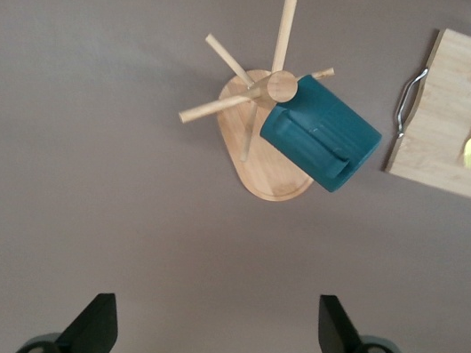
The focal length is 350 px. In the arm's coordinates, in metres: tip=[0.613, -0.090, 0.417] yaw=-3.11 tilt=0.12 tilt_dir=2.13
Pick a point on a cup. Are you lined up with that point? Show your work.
Cup: at (321, 132)
Where the gripper would land: (217, 174)
Offset right in the picture ≈ 0.097 m
Offset up in the picture ≈ 0.078 m
Picture right, in the arm's axes = (cos(yaw), sin(yaw)) = (cos(-3.11), sin(-3.11)) = (-1.000, -0.032)
Picture up, in the arm's axes = (-sin(yaw), cos(yaw)) = (0.032, -1.000)
Move = offset right * picture right + offset up * picture up = 0.097 * (-1.000, -0.032) + 0.078 * (0.032, -1.000) = (-0.095, -0.081) m
Goal = tip + move = (0.613, -0.090) + (-0.095, -0.081) = (0.518, -0.171) m
Distance to move = sqrt((-0.095)^2 + (-0.081)^2) = 0.125 m
Lined up (within 0.02 m)? 0.125 >= 0.02, so no
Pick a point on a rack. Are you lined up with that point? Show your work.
Rack: at (259, 158)
Where the gripper would land: (217, 174)
Offset right in the picture ≈ 0.069 m
Offset up in the picture ≈ 0.025 m
Picture right, in the arm's axes = (cos(yaw), sin(yaw)) = (cos(-3.11), sin(-3.11)) = (-1.000, -0.032)
Picture up, in the arm's axes = (-sin(yaw), cos(yaw)) = (0.032, -1.000)
Move = offset right * picture right + offset up * picture up = 0.069 * (-1.000, -0.032) + 0.025 * (0.032, -1.000) = (-0.068, -0.027) m
Goal = tip + move = (0.613, -0.090) + (-0.068, -0.027) = (0.545, -0.117) m
Distance to move = sqrt((-0.068)^2 + (-0.027)^2) = 0.073 m
Lined up (within 0.02 m)? 0.073 >= 0.02, so no
